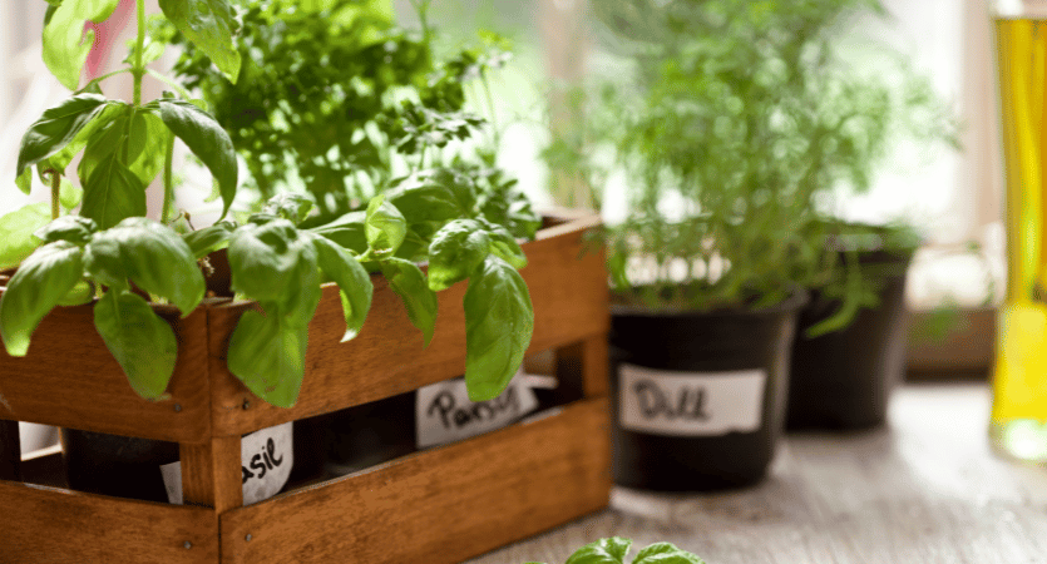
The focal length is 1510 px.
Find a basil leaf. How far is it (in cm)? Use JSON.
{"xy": [495, 327], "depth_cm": 70.1}
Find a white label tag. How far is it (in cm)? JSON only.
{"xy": [690, 401], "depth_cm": 94.0}
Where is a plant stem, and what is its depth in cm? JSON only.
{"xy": [168, 181], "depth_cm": 70.9}
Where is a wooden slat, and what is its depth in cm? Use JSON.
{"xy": [401, 342], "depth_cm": 77.6}
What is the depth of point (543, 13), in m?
1.253
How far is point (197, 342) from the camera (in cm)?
68.5
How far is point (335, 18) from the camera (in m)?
0.849
